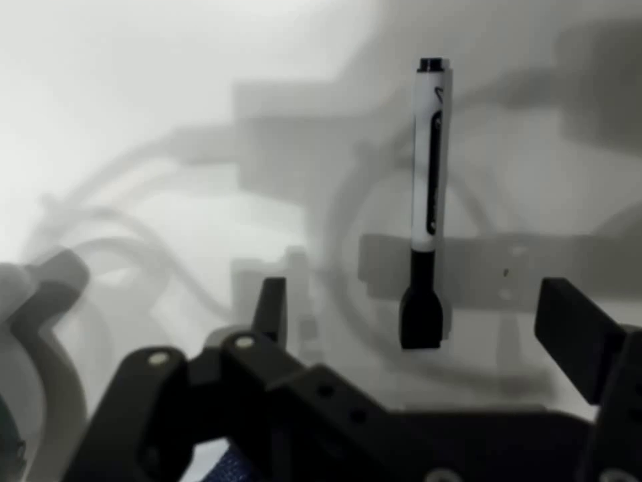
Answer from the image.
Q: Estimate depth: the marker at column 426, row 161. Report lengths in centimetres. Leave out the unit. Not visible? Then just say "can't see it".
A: 20.4
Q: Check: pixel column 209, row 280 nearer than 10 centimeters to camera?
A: no
